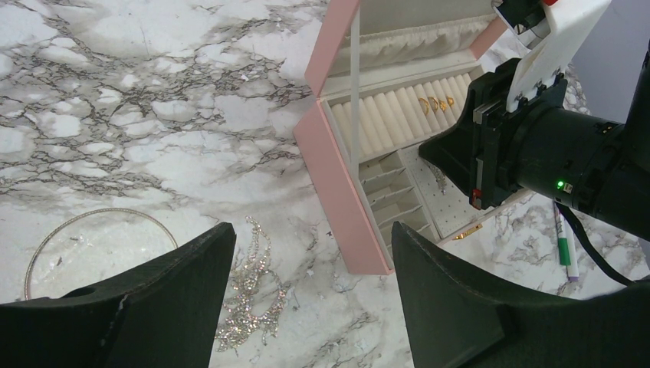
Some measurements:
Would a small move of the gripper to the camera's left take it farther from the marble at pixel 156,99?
No.

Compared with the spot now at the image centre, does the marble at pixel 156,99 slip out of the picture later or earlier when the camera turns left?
Later.

